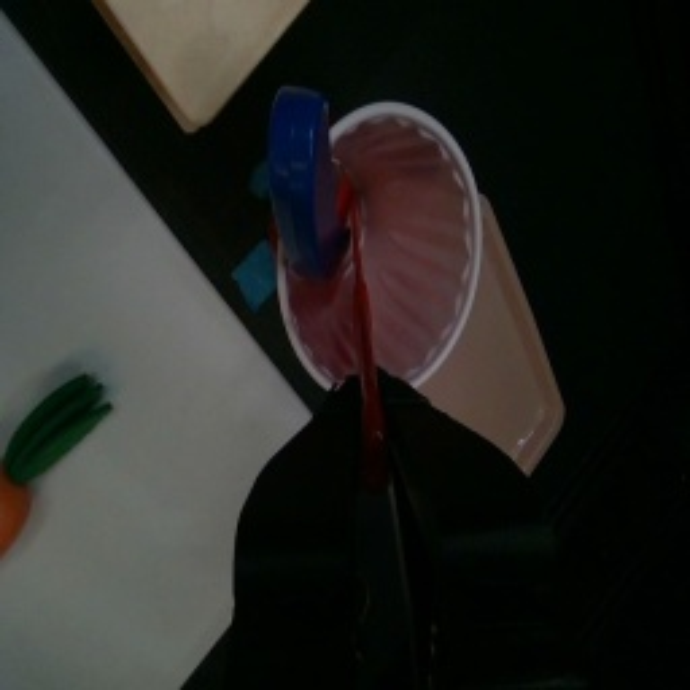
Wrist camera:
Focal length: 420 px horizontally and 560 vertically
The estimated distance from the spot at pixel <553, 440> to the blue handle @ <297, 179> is 37.9 cm.
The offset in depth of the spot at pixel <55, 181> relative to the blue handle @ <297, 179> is 11.3 cm.
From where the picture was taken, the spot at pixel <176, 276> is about 25.3 cm away.
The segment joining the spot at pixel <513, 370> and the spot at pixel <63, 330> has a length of 32.9 cm.
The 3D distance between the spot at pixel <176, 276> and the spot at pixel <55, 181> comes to 7.0 cm.
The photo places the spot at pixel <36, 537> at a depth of 25.9 cm.
